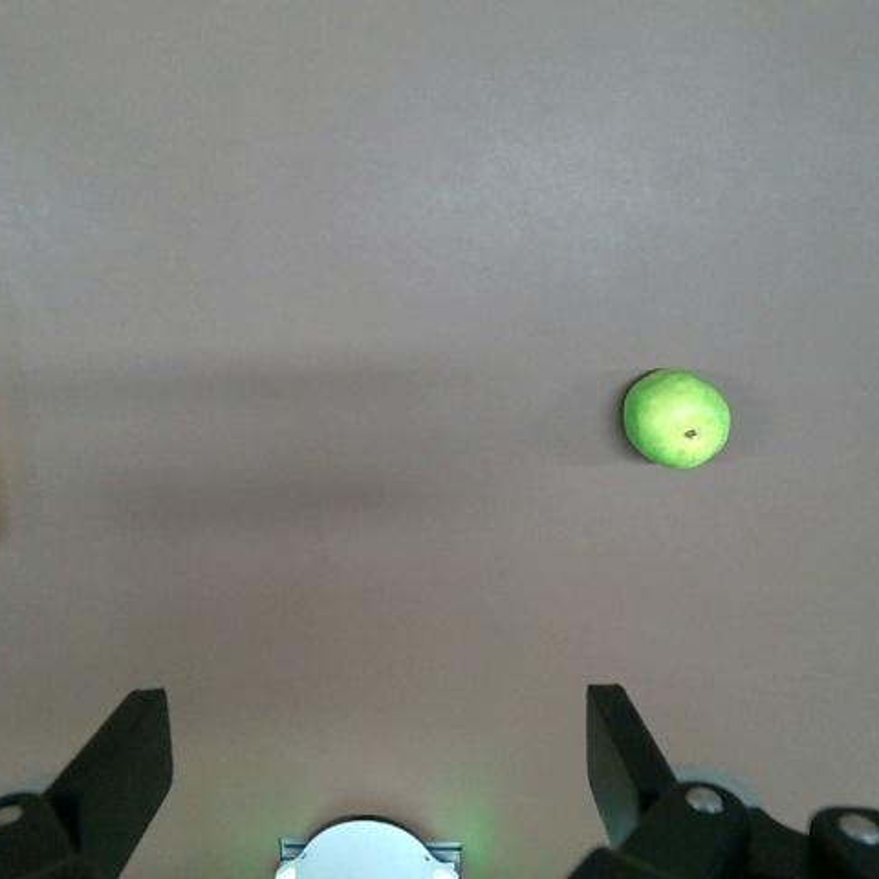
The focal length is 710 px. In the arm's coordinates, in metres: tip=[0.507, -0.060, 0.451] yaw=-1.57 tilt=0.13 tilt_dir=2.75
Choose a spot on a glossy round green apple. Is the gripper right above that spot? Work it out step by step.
Glossy round green apple: pixel (674, 416)
Where the gripper would land: (432, 389)
Offset right in the picture ≈ 0.187 m
Offset up in the picture ≈ -0.012 m
Picture right, in the arm's axes = (cos(yaw), sin(yaw)) = (cos(-1.57), sin(-1.57)) = (0.001, -1.000)
Picture up, in the arm's axes = (-sin(yaw), cos(yaw)) = (1.000, 0.001)
Move = offset right · picture right + offset up · picture up = 0.187 · (0.001, -1.000) + (-0.012) · (1.000, 0.001) = (-0.012, -0.187) m
Goal = tip + move = (0.507, -0.060) + (-0.012, -0.187) = (0.495, -0.247) m
Length of the move = √((-0.012)² + (-0.187)²) = 0.187 m
Lined up (within 0.02 m)? 0.187 ≥ 0.02, so no
